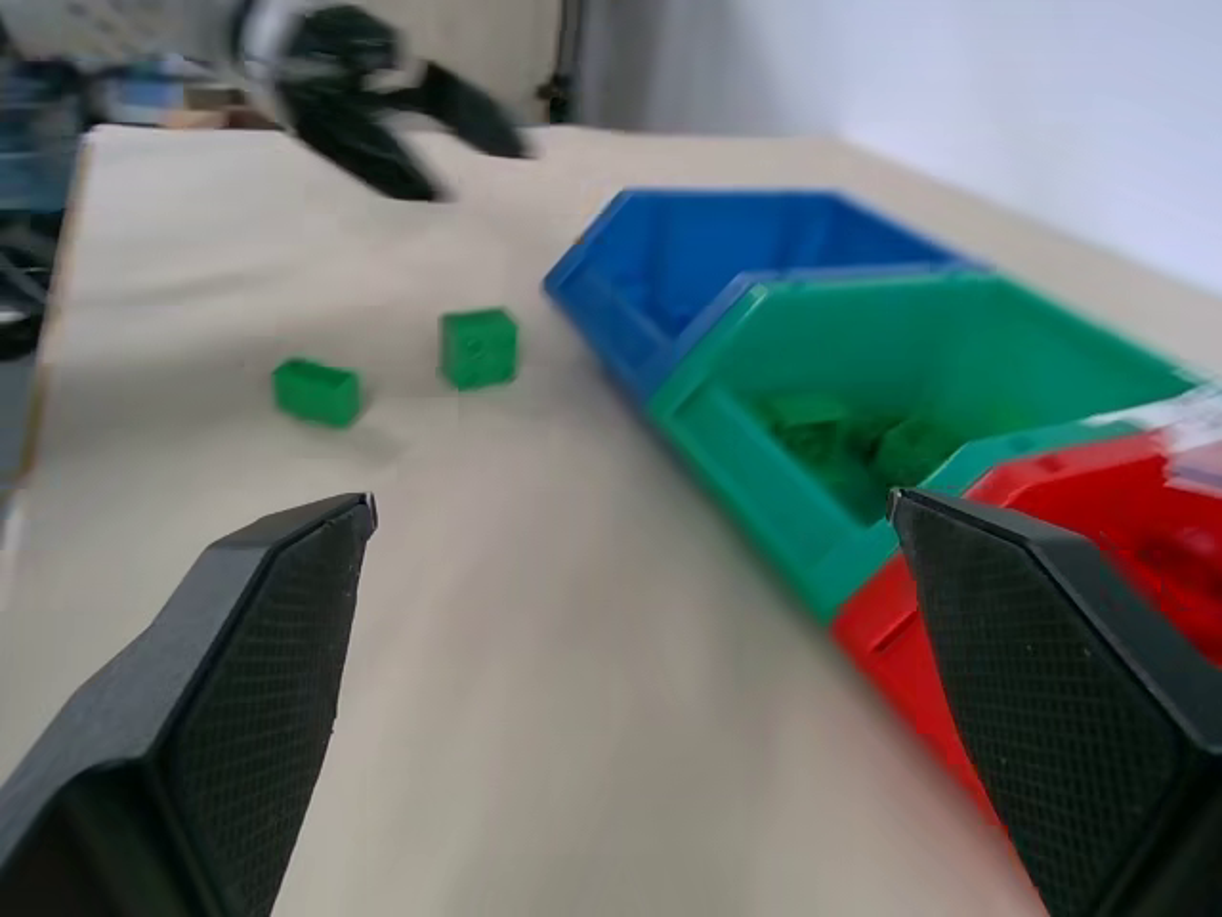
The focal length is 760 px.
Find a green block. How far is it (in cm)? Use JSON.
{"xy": [478, 339], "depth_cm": 34.1}
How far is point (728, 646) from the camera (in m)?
0.242
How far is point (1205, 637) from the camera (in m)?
0.209
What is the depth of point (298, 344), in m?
0.369
